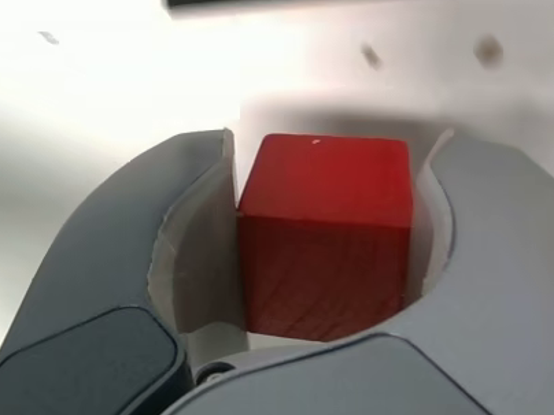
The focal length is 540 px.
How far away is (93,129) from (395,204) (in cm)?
15.3

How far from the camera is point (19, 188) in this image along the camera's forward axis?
0.254m

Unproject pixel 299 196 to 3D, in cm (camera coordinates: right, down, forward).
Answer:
(0.5, -0.3, 12.6)

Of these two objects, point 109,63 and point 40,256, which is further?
point 40,256

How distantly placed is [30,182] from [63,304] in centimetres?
19.8

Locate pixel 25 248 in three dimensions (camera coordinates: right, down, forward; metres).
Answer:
(-0.135, 0.022, 0.277)

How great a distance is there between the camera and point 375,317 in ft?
0.427

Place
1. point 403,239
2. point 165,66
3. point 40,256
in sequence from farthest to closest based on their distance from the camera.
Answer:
point 40,256 > point 165,66 > point 403,239

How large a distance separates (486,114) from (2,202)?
0.226 m

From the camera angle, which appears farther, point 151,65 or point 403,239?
point 151,65

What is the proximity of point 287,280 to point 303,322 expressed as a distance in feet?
0.044

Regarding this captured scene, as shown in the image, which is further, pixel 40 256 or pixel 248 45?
pixel 40 256

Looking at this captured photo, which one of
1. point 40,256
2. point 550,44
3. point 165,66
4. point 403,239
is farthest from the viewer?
point 40,256

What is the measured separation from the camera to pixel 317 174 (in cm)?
13.3

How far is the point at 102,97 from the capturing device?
21.8 centimetres

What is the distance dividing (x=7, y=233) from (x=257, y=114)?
6.20 inches

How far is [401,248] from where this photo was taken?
0.119 m

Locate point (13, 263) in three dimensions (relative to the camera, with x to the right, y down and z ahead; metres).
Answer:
(-0.146, 0.031, 0.286)

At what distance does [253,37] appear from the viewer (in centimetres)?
19.3

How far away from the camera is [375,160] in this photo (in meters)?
0.137

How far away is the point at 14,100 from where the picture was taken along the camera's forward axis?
0.226m

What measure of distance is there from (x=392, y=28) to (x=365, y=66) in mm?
16

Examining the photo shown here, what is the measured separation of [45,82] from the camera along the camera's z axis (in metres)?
0.219
